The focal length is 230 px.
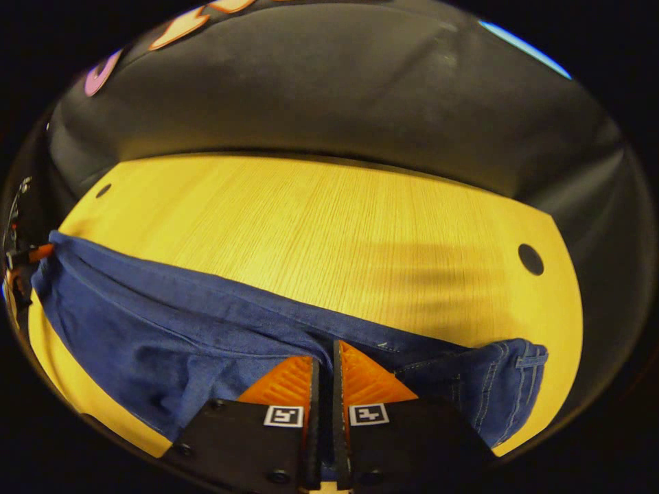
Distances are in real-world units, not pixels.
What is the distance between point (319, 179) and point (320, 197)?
3.2 centimetres

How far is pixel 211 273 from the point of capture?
0.540 ft

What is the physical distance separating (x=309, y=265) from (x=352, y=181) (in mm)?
121

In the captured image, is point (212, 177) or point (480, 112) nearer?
point (480, 112)

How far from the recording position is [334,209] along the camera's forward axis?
0.670ft

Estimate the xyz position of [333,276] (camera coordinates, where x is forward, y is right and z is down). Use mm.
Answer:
(168, 3, 25)

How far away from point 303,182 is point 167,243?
0.161 meters

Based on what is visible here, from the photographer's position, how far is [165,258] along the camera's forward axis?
0.169 meters

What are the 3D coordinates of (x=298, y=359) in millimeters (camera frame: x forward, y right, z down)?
(106, -17, 70)

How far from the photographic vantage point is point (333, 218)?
198 mm

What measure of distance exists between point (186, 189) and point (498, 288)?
37.0 cm

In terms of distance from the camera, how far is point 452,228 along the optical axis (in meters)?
0.206

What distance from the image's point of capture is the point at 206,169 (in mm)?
244

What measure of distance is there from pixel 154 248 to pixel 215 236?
0.249ft

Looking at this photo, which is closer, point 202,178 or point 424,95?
point 424,95

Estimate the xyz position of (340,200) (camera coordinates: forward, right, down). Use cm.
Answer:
(21.1, 1.0, -5.1)

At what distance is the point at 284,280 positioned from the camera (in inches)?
6.48

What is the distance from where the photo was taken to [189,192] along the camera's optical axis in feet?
0.713

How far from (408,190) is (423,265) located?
0.345 ft

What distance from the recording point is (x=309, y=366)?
100 millimetres

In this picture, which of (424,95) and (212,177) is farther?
(212,177)
